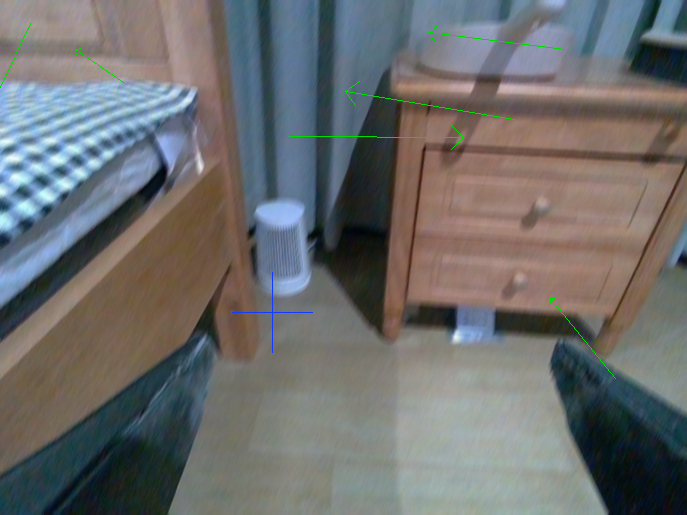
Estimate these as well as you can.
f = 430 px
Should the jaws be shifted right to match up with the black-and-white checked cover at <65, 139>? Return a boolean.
False
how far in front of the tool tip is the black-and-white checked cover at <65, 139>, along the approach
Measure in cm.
Roughly 27.1 cm.
